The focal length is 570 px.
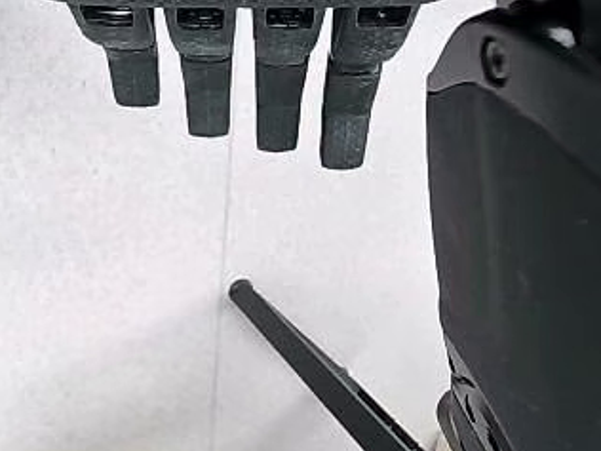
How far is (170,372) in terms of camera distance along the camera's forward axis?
718 mm

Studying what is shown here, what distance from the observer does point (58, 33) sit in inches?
18.99

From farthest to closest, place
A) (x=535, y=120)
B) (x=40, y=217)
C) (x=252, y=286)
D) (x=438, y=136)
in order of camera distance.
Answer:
(x=252, y=286), (x=40, y=217), (x=438, y=136), (x=535, y=120)

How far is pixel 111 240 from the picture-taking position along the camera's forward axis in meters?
0.599

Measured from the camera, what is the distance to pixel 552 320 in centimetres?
7.4

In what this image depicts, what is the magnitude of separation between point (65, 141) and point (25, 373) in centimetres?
26.0

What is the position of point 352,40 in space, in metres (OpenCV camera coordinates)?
(0.012, -0.043, 0.134)

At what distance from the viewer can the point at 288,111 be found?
175mm

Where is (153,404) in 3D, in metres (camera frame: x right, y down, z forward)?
(-0.186, 0.222, 0.724)

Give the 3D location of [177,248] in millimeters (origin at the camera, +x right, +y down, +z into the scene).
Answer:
(-141, 25, 651)

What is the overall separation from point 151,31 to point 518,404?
111mm

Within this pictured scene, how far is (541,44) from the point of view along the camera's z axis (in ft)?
0.210

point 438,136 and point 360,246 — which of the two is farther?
point 360,246

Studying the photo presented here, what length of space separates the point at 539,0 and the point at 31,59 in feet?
1.661

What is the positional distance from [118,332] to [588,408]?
2.081 ft

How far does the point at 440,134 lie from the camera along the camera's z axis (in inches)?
3.45

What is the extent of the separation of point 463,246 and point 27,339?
600mm

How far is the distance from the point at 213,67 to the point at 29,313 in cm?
51.8

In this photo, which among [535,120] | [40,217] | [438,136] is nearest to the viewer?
[535,120]

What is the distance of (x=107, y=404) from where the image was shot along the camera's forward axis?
68.2cm

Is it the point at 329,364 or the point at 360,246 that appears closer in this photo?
the point at 329,364

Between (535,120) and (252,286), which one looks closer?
(535,120)

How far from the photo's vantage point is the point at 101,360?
2.138 ft
